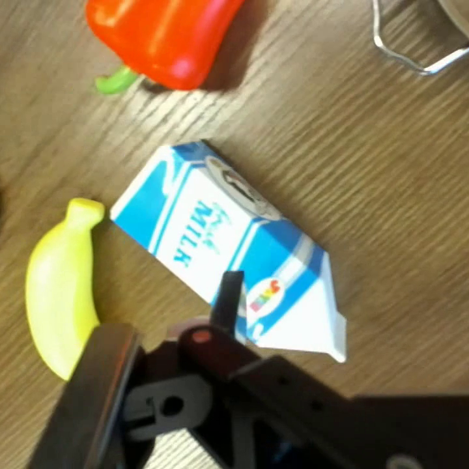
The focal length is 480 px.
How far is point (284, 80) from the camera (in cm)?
20.6
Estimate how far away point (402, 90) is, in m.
0.199
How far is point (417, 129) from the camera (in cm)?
20.2
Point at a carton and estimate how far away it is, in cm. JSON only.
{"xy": [240, 251], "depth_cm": 18.1}
